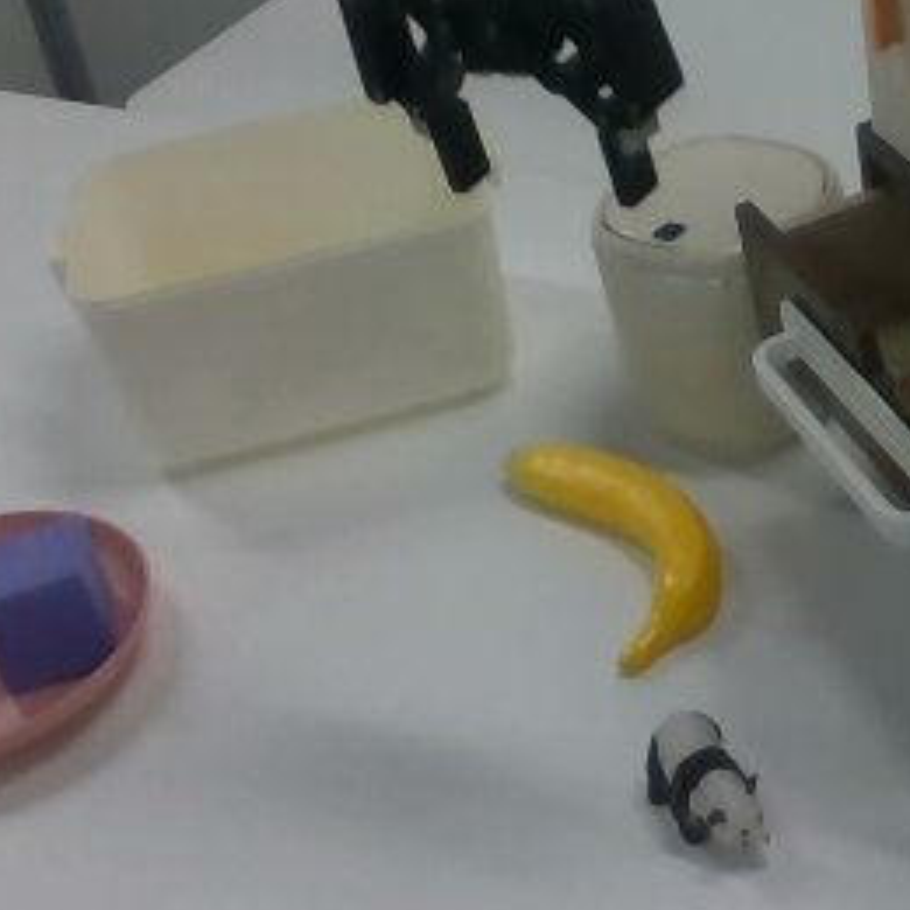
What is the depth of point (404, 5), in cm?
86.7
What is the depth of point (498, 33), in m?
0.836
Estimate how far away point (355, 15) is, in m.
0.884
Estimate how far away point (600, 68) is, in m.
0.857
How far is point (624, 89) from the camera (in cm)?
82.9
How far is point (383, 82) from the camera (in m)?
0.899
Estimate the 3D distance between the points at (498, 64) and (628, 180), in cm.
7.0
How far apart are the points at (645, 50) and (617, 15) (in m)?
0.020
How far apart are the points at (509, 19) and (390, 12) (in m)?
0.072
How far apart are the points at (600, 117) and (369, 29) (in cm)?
11.4
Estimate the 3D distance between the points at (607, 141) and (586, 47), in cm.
4.0
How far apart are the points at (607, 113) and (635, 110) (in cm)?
1.6
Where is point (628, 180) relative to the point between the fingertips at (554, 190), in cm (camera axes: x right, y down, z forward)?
3.4, -0.2, -3.8
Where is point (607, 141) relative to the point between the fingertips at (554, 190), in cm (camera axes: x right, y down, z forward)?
2.6, -1.7, -5.0
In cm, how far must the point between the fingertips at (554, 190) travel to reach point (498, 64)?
6.8
